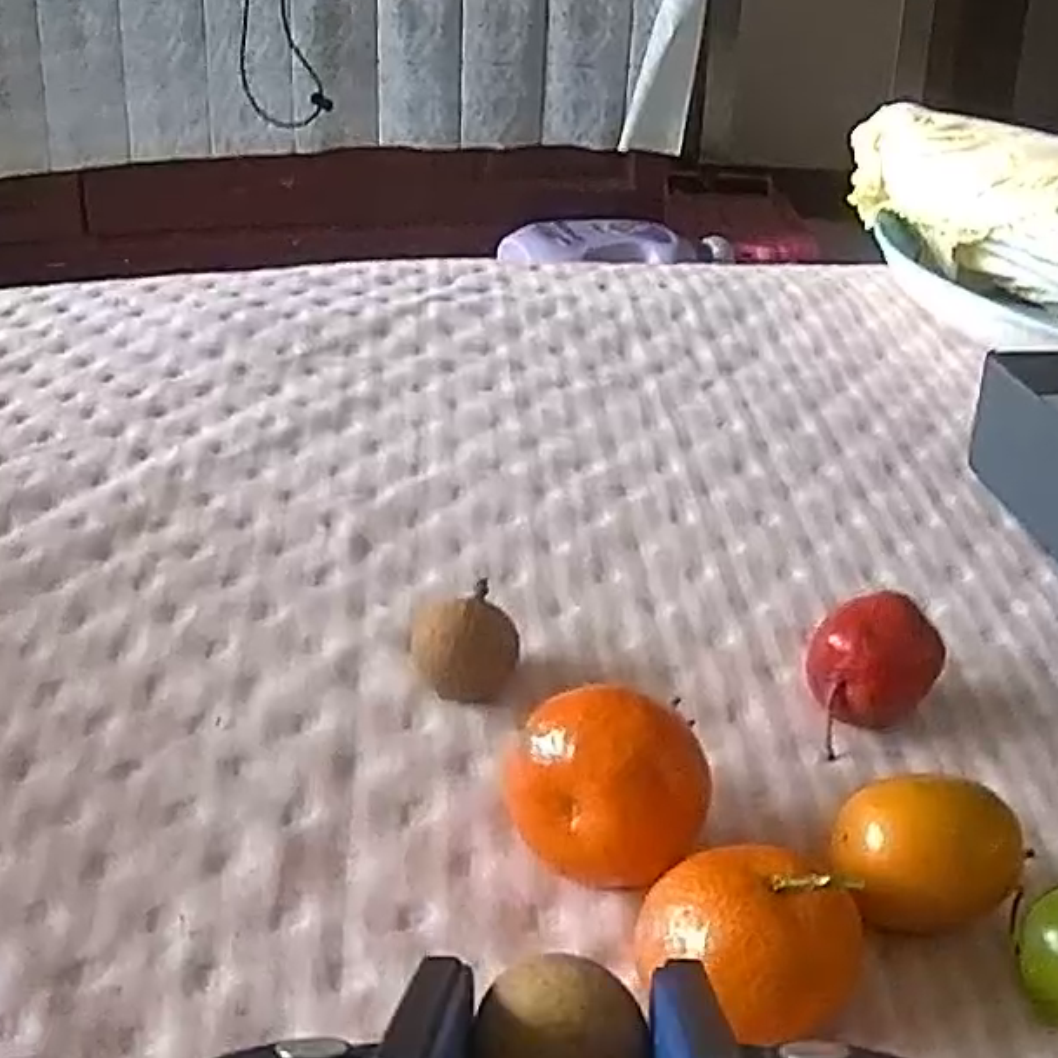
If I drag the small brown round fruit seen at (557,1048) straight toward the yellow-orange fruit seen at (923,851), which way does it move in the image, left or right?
right
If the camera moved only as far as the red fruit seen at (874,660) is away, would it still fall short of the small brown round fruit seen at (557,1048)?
no
